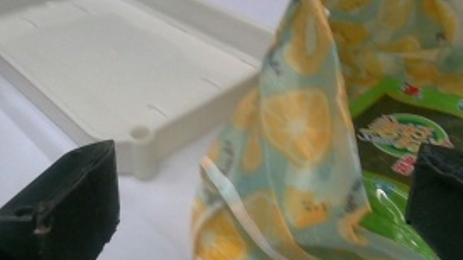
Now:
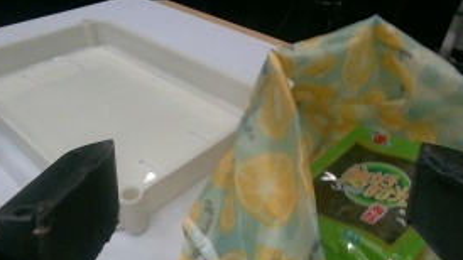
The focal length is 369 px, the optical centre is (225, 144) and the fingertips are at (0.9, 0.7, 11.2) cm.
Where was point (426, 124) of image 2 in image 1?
[462, 76]
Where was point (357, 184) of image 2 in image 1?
[387, 136]
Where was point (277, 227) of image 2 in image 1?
[309, 167]
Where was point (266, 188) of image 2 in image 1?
[295, 126]
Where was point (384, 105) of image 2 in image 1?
[416, 55]
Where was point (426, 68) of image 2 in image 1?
out of view
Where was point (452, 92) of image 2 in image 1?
out of view
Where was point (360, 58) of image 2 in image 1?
out of view
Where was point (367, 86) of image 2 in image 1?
[401, 31]
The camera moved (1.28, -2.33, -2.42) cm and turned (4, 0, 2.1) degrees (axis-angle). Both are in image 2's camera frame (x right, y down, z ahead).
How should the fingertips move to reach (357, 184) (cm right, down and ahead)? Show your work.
Same point in image 1: (387, 136)
Lens distortion: small
Without the rotation = (387, 136) rotated by (-4, 0, -2.1) degrees = (387, 156)
Shift in x = 387 - 357 = 30 px
Pixels from centre = 387 - 225 = 162 px
Depth = (focal length * move right - pixels from centre * move ahead) / shift = (369 * 1.28 - 162 * (-2.42)) / 30 = (472.32 - (-392.04)) / 30 = 864.36 / 30 = 28.8 cm
Right of the camera = (x - centre x) * depth / focal length = (357 - 225) * 28.8 / 369 = 10.3 cm
Down from the camera = (y - centre y) * depth / focal length = (184 - 144) * 28.8 / 369 = 3.1 cm
From the fingertips = (right, down, depth) - fingertips = (10.3, 3.1, 28.8) - (0.9, 0.7, 11.2) = (9.4, 2.4, 17.6) cm
Between the fingers? no
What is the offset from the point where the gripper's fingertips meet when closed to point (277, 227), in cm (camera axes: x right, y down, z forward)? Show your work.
Same point in image 1: (309, 167)
Lens distortion: small
Without the rotation = (309, 167) rotated by (-4, 0, -2.1) degrees = (311, 190)
Shift in y = 190 - 227 = -37 px
Pixels from centre = 190 - 144 = 46 px
Depth = (focal length * move down - pixels from centre * move ahead) / shift = (369 * (-2.33) - 46 * (-2.42)) / (-37) = (-859.77 - (-111.32)) / (-37) = -748.45 / (-37) = 20.2 cm
Right of the camera = (x - centre x) * depth / focal length = (277 - 225) * 20.2 / 369 = 2.8 cm
Down from the camera = (y - centre y) * depth / focal length = (227 - 144) * 20.2 / 369 = 4.5 cm
From the fingertips = (right, down, depth) - fingertips = (2.8, 4.5, 20.2) - (0.9, 0.7, 11.2) = (1.9, 3.8, 9.0) cm
Between the fingers? no
